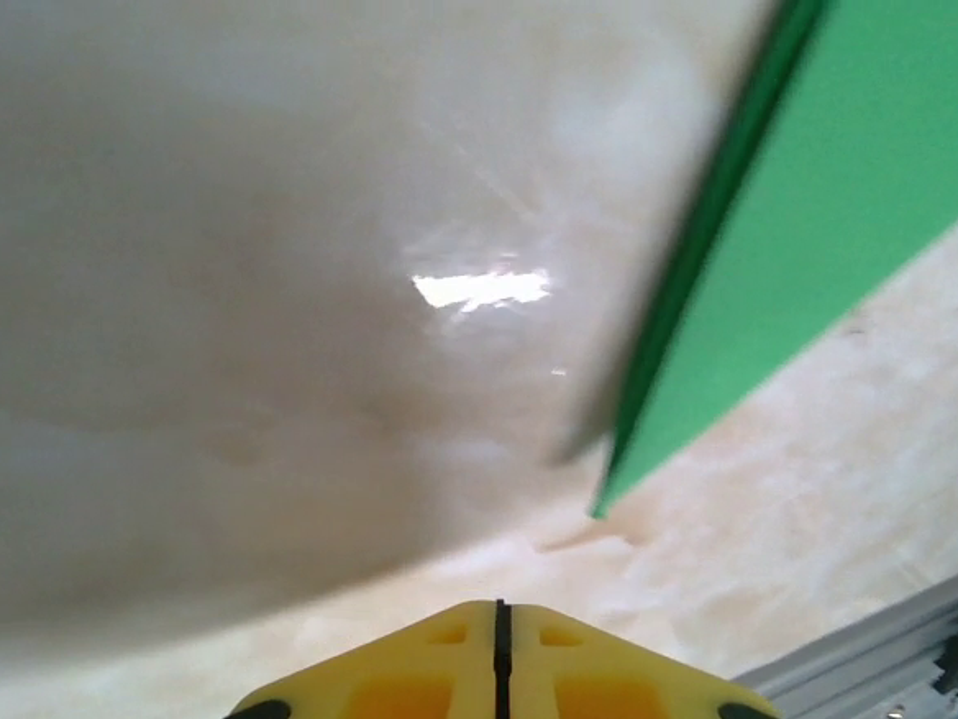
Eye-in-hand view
the green paper @ (806, 214) offset from gripper (L/R) - 45 mm to the right
wrist-cam gripper alignment to the rail @ (904, 649) - 169 mm to the right, then 140 mm down
the rail @ (904, 649) forward offset from the fingertips along the gripper's pointing direction - 128 mm
